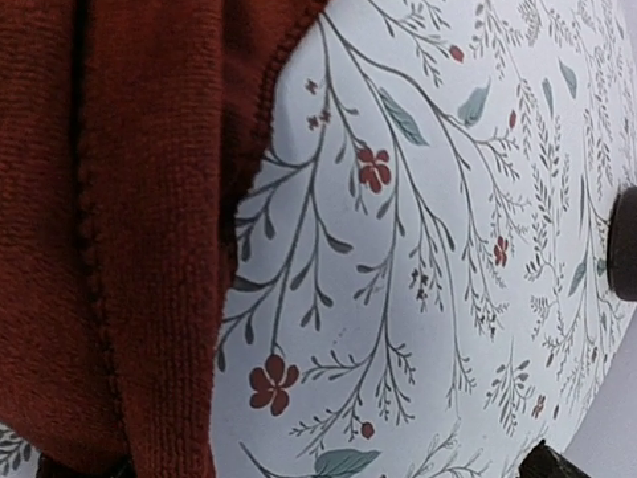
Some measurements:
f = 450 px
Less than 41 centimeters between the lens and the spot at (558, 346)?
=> yes
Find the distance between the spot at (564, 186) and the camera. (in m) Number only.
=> 0.239
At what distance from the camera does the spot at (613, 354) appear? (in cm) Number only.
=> 35.5
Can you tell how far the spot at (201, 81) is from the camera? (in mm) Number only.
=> 85
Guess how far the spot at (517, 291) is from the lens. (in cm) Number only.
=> 21.3
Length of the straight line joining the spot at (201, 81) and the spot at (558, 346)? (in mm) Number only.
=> 267
